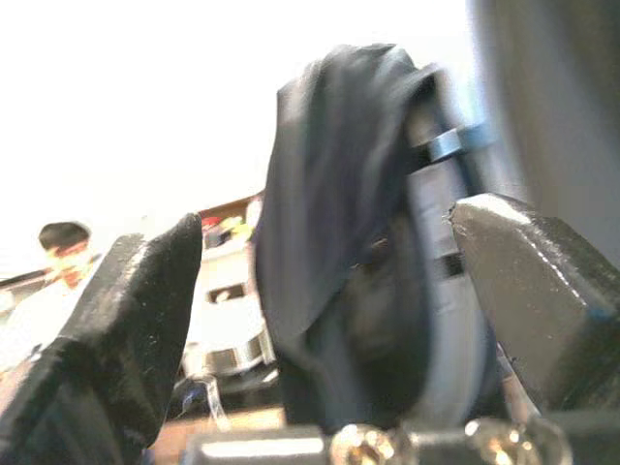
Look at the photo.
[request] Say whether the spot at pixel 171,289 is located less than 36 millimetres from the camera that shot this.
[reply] No.
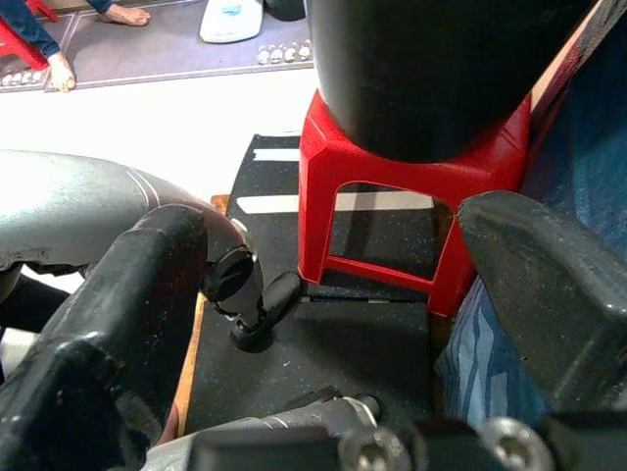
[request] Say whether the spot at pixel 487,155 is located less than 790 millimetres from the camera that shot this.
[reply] Yes.
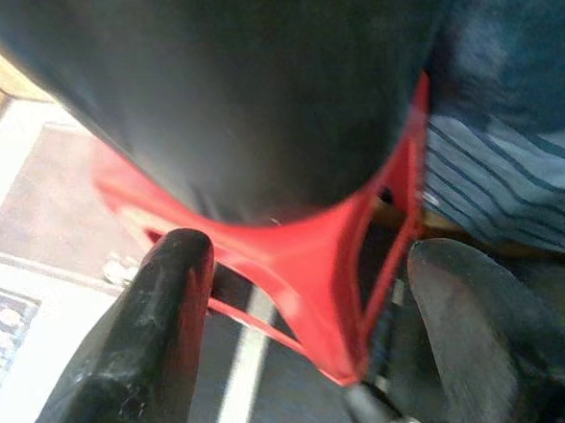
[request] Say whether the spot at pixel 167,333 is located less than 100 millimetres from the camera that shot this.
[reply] Yes.
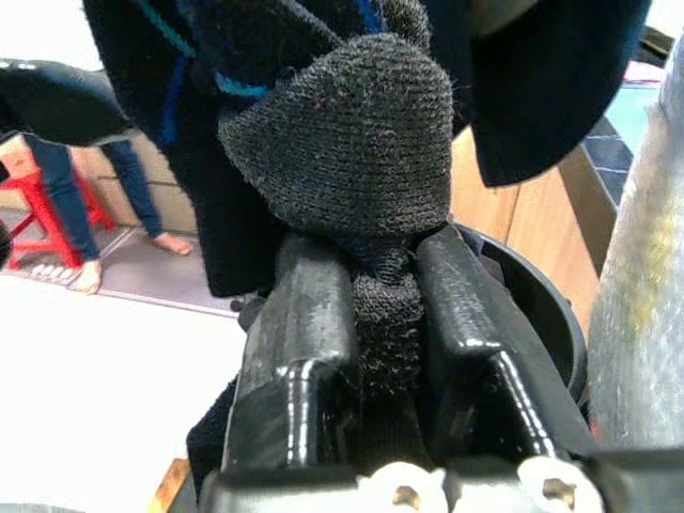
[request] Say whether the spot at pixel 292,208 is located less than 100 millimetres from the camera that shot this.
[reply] Yes.
